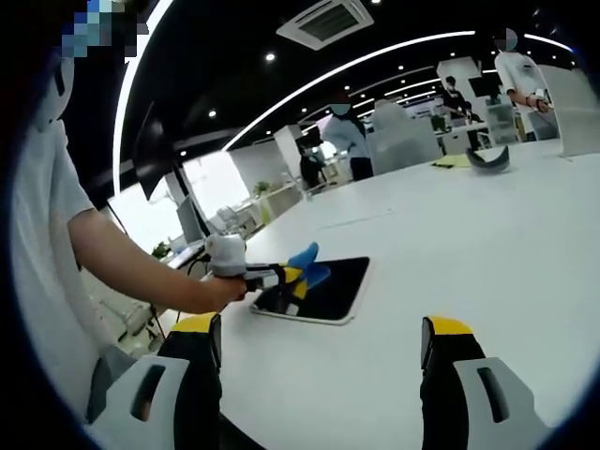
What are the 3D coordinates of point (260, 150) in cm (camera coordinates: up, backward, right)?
(257.2, -583.2, -169.7)

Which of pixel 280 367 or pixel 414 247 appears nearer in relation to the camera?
pixel 280 367

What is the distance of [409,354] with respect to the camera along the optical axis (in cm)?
16.4

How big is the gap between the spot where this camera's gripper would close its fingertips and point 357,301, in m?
0.170

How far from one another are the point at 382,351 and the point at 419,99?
714.7cm

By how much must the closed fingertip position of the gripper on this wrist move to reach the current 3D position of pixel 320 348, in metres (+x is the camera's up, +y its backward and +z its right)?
(-0.102, -0.102, -0.002)

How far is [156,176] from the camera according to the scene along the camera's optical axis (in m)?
0.776

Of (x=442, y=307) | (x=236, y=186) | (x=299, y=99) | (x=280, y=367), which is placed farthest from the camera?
(x=236, y=186)

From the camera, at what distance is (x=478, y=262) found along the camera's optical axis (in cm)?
21.5

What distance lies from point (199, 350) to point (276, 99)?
5.098m

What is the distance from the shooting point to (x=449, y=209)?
392 mm

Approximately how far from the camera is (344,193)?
1.007 m

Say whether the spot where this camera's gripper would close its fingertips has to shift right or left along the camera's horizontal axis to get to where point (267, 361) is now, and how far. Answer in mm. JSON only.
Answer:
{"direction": "left", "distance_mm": 77}

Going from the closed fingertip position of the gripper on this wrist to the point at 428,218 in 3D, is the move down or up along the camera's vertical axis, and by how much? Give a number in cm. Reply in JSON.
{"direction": "up", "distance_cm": 8.2}

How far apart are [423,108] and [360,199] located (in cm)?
617.0

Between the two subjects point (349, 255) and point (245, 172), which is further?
point (245, 172)

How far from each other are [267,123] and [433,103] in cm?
517.1

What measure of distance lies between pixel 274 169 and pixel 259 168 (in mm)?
526

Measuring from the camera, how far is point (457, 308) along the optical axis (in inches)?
7.07

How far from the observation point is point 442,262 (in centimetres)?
26.4

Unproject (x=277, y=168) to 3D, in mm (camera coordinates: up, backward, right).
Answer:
(2027, -6155, -1171)

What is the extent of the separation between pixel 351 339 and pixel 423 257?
0.186 m

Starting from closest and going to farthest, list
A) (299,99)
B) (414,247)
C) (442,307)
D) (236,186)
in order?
(442,307) < (414,247) < (299,99) < (236,186)

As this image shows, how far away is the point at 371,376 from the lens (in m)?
0.161

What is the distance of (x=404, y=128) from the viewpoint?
0.974 metres

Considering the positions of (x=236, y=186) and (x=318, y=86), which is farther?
(x=236, y=186)

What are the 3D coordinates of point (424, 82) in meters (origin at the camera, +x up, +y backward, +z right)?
(4.698, -4.163, 3.519)
